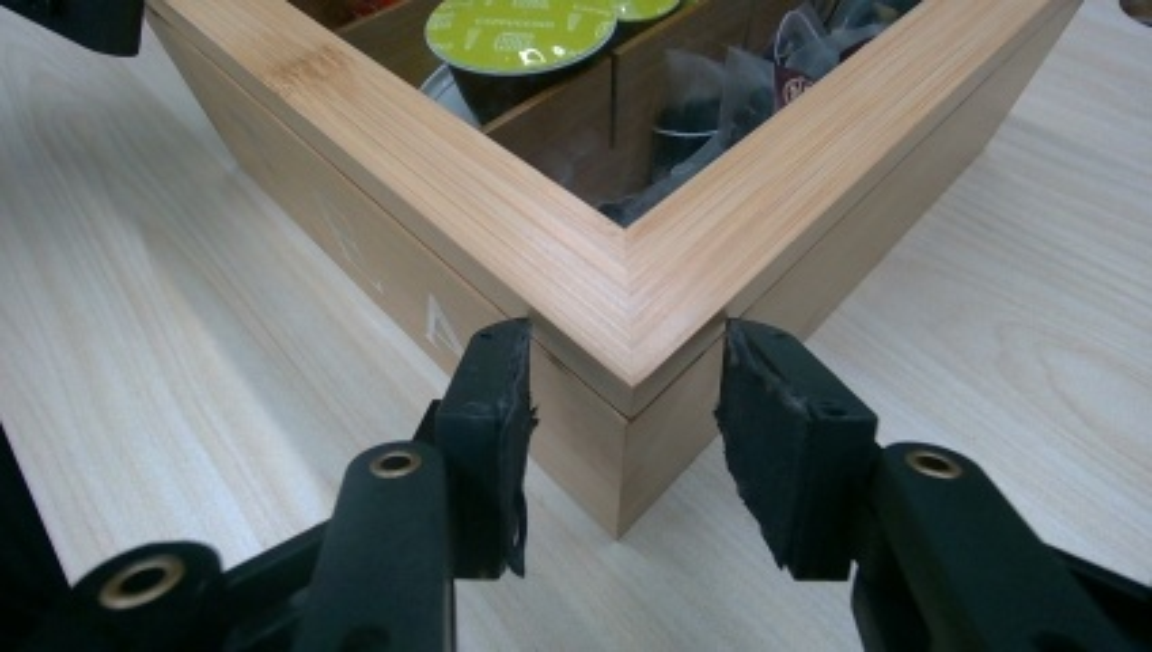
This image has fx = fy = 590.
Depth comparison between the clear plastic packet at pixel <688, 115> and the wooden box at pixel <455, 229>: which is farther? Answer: Of the clear plastic packet at pixel <688, 115> and the wooden box at pixel <455, 229>, the one farther from the camera is the clear plastic packet.
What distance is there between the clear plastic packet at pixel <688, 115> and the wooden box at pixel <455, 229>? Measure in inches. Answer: In the real scene, the clear plastic packet at pixel <688, 115> and the wooden box at pixel <455, 229> are separated by 4.4 inches, point to point.
